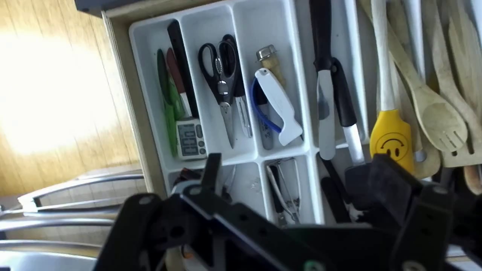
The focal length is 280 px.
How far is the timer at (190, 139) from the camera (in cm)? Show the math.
True size ≈ 8.4 cm
Endpoints: (188, 117), (192, 159)
Size in pixels = √((192 - 188)² + (159 - 117)²) = 42 px
Distance from the camera = focal length · true size / size in pixels = 280 · 8.4 / 42 = 56.0 cm
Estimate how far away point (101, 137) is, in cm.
168.9
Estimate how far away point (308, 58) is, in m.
0.48
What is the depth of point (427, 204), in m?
0.10
